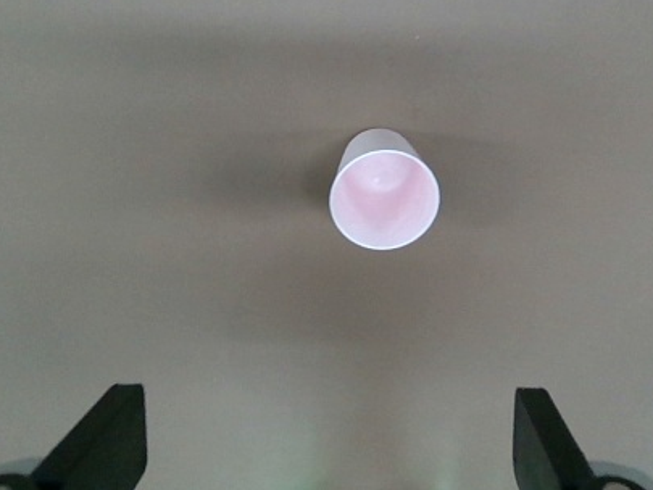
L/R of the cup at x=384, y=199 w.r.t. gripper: right
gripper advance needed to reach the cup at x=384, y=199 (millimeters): 339
